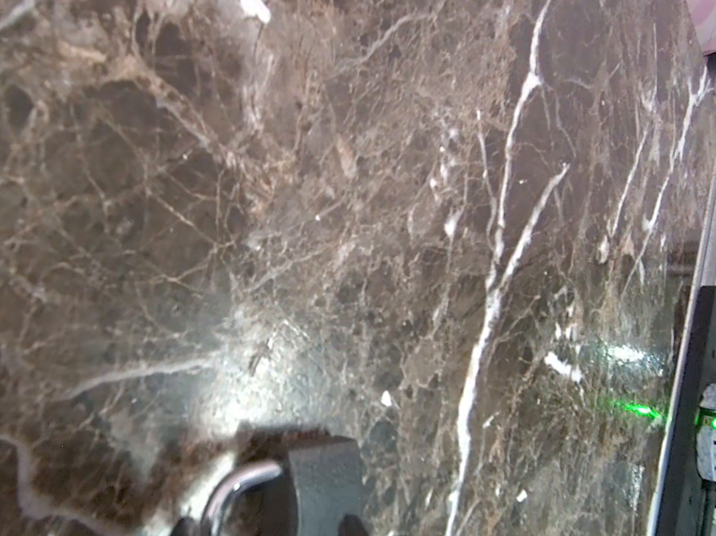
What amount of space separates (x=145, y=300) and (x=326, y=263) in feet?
0.185

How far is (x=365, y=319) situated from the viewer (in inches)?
5.78

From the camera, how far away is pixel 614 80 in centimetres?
29.0

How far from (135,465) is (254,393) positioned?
34 millimetres

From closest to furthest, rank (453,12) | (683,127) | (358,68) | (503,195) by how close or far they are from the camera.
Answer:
(358,68) → (453,12) → (503,195) → (683,127)

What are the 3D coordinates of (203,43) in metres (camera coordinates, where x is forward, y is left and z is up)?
(0.109, 0.040, 0.053)

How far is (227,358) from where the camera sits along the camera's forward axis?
4.36 inches

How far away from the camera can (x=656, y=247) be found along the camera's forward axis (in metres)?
0.333

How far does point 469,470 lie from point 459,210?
0.314ft

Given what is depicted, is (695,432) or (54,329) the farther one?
(695,432)

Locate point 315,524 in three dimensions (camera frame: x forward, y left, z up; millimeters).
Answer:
(107, 11, -59)

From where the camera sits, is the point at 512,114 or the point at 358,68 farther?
the point at 512,114

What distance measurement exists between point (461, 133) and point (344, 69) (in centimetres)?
6.1

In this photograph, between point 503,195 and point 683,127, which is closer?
point 503,195

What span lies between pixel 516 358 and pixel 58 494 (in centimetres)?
18.3

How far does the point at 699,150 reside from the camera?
0.401 metres

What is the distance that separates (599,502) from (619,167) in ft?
0.576

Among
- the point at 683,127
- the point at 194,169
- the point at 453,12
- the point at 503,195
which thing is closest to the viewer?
the point at 194,169

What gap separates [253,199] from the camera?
11.8 centimetres

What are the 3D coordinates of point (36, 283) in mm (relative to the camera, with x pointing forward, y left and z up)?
(80, 66, -3)

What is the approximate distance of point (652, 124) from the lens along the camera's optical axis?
0.331 metres

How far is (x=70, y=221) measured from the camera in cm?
8.5

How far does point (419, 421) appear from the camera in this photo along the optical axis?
164 mm
